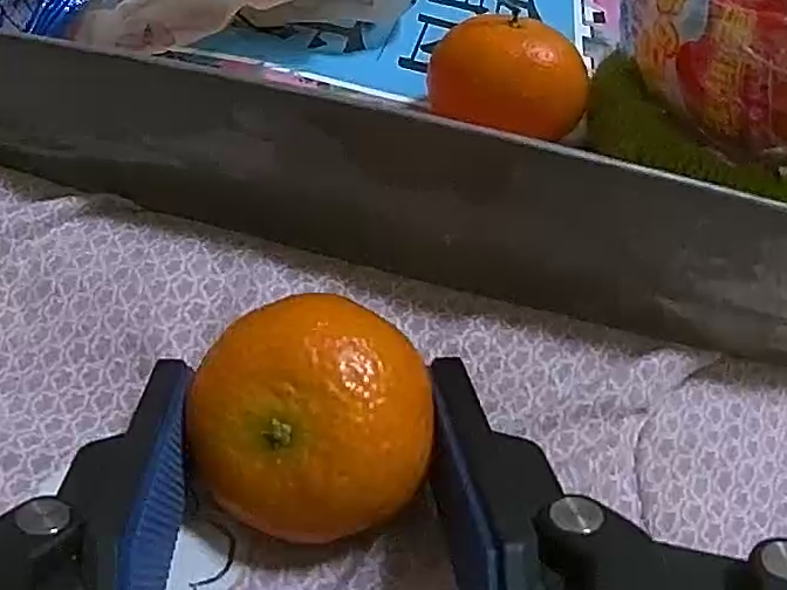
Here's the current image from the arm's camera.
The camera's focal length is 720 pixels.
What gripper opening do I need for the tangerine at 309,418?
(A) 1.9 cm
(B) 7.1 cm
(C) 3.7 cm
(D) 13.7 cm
C
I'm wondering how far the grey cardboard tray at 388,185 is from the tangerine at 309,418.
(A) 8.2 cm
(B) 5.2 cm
B
